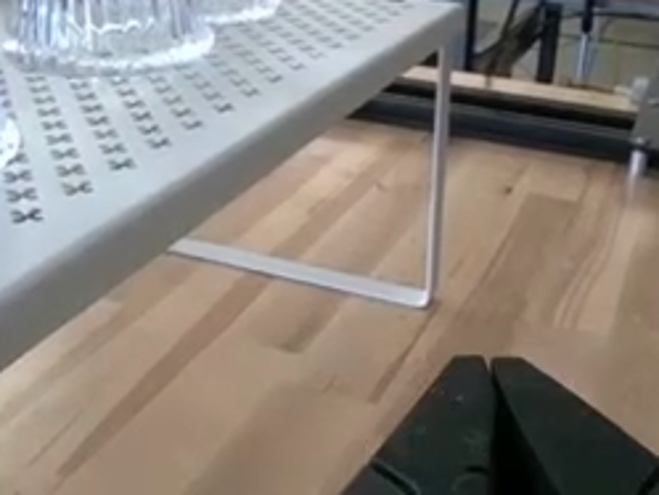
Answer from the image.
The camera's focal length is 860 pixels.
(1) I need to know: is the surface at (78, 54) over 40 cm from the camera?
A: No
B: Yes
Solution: A: No
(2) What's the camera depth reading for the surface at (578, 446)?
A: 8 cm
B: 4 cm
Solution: A: 8 cm
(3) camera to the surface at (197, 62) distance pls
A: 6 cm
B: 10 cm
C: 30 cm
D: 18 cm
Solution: C: 30 cm
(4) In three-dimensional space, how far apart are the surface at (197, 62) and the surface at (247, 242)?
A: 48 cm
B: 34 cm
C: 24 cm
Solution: C: 24 cm
